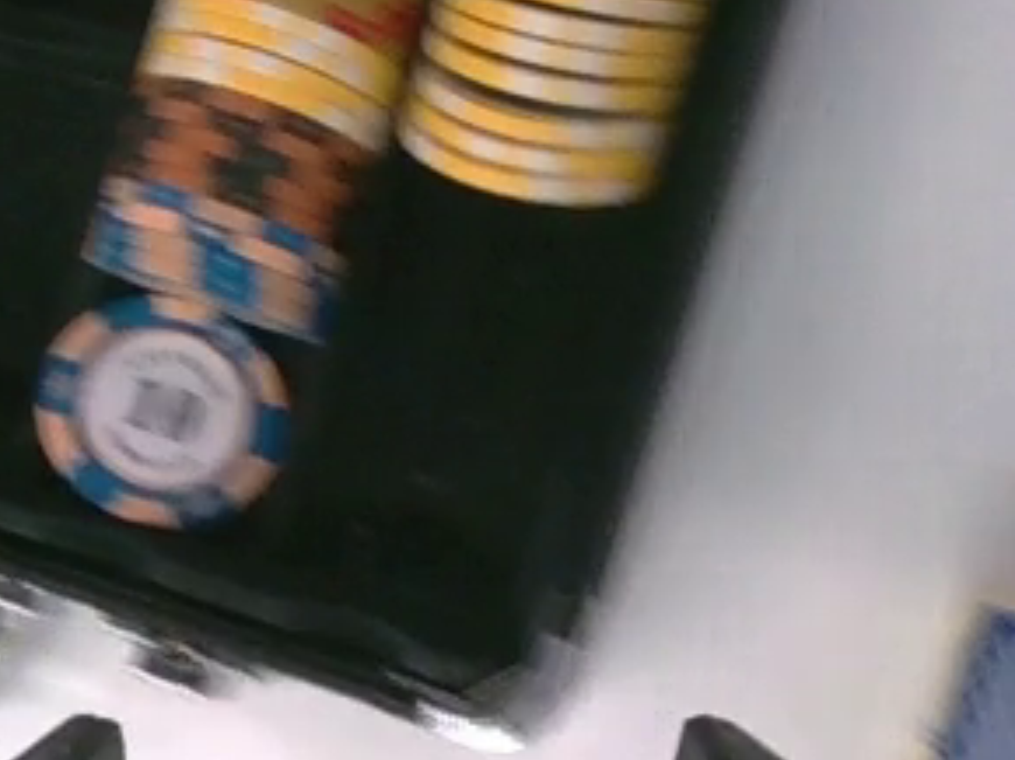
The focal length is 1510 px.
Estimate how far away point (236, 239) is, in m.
0.229
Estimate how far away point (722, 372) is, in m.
0.258
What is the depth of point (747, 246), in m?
0.258
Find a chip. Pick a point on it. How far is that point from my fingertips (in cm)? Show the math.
Where the fingertips would meet: at (399, 743), depth ≈ 14.9 cm
Chip: at (159, 415), depth ≈ 24.8 cm
Ahead = object depth − fingertip depth = 24.8 − 14.9 = 9.9 cm
Right of the fingertips ≈ -4.0 cm
Down from the fingertips ≈ -4.3 cm
Total distance = √(ahead² + right² + down²) = √(9.9² + (-4.0)² + (-4.3)²) = 11.5 cm
